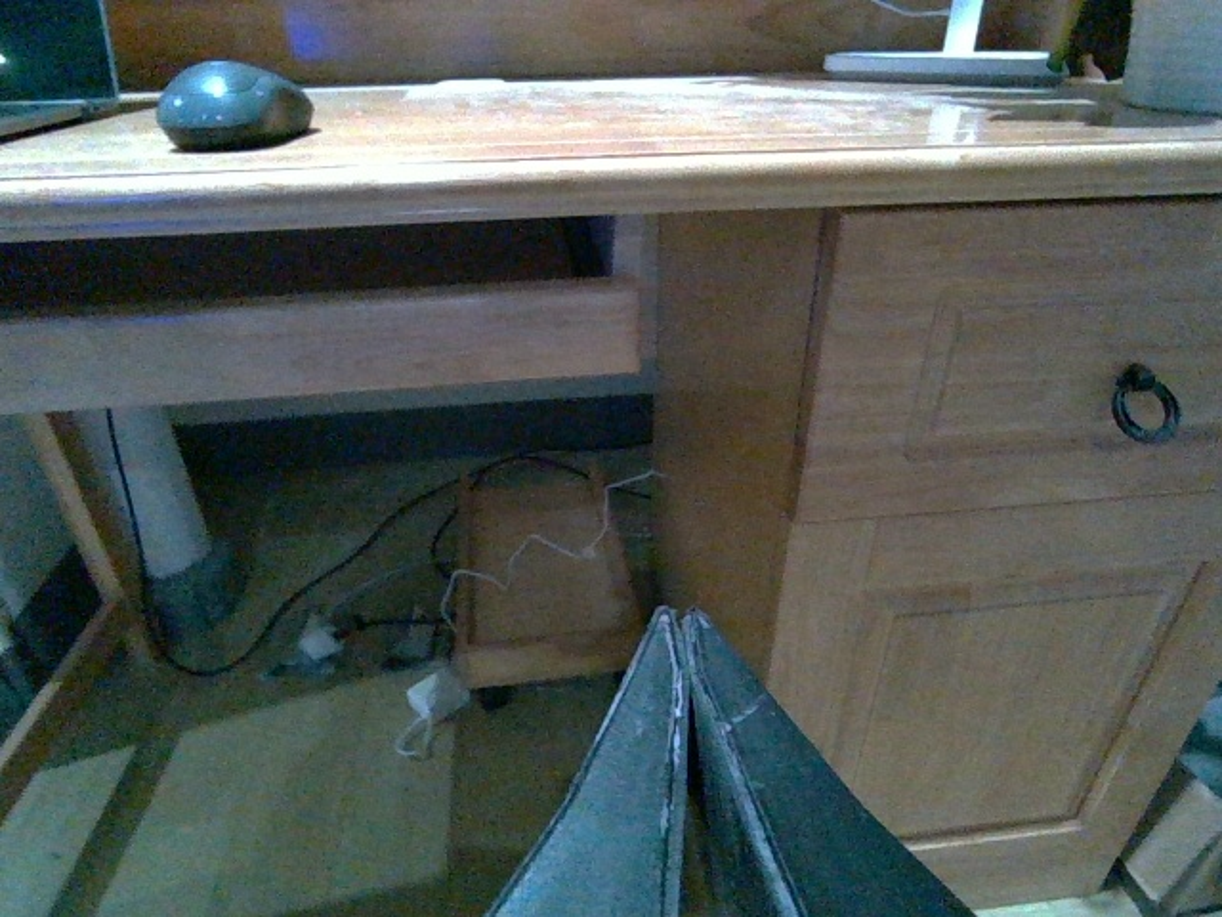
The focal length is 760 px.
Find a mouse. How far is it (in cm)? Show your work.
Position in the image: (233, 102)
Edges: (157, 106), (312, 106)
Span in pixels = 312 - 157 = 155 px
True span: about 7.8 cm
Depth = focal length * true span / span in pixels = 760 * 7.8 / 155 = 38.2 cm
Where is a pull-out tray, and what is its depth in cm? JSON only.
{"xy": [323, 339], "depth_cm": 34.9}
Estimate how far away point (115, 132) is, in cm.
46.7
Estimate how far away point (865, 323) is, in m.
0.421
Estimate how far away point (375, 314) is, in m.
0.346
